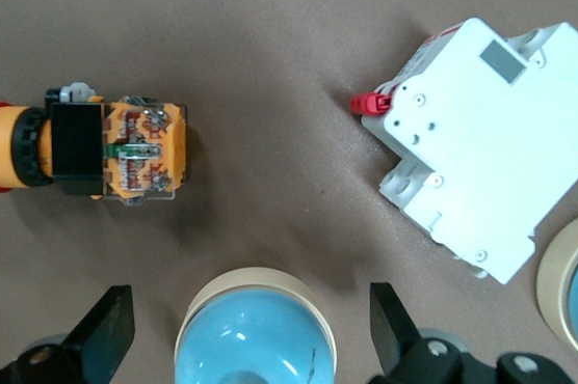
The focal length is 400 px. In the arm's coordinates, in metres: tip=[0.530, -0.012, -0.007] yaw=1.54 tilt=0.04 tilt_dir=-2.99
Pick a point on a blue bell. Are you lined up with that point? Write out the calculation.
Blue bell: at (256, 339)
Spot straight below the gripper: (251, 291)
Error right in the image ≈ 0.004 m
Error up in the image ≈ -0.003 m
Image right, in the arm's axes = (cos(yaw), sin(yaw)) = (cos(1.54), sin(1.54)) = (0.031, 1.000)
Image up, in the arm's axes = (-sin(yaw), cos(yaw)) = (-1.000, 0.031)
Move = error right × image right + error up × image up = 0.004 × (0.031, 1.000) + (-0.003) × (-1.000, 0.031) = (0.003, 0.004) m
Goal = tip + move = (0.530, -0.012) + (0.003, 0.004) = (0.533, -0.008) m
Distance to move = √(0.003² + 0.004²) = 0.005 m
Lined up (within 0.02 m)? 0.005 < 0.02, so yes
